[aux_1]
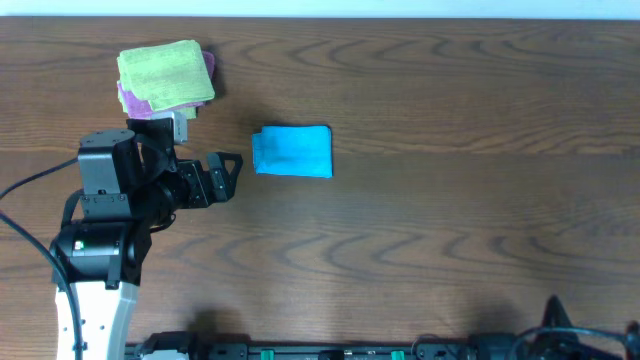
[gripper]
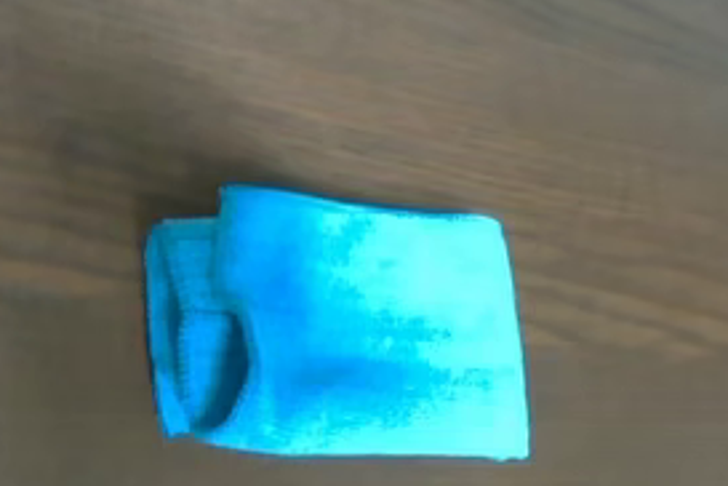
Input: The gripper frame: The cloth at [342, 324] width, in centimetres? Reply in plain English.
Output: The real width of the cloth at [342, 324] is roughly 10.4 cm.
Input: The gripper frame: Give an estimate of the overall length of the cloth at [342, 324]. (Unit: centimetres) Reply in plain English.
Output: A ruler laid along the cloth at [342, 324] would read about 15.8 cm.
